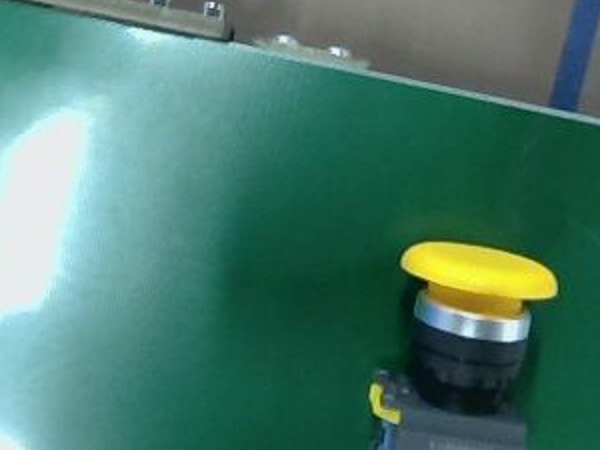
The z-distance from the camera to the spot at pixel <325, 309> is 25.6cm.
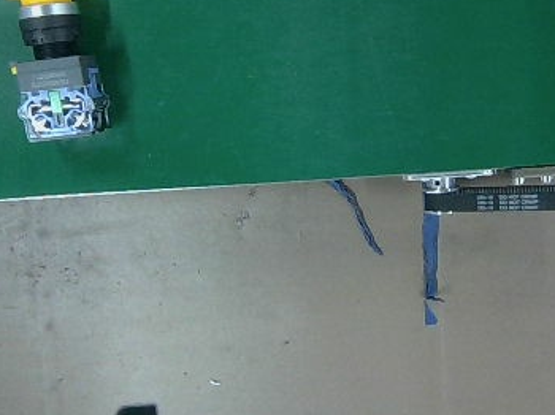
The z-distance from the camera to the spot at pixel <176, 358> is 48.8cm.
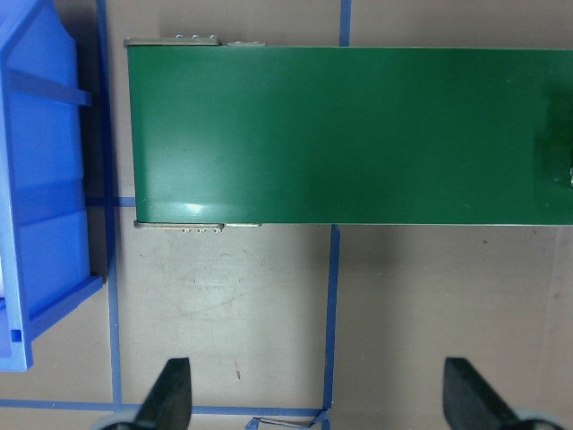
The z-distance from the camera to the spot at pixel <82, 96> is 39.6cm.
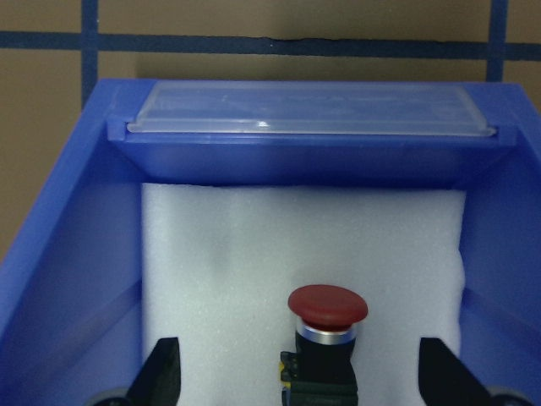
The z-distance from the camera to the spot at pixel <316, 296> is 18.9cm.
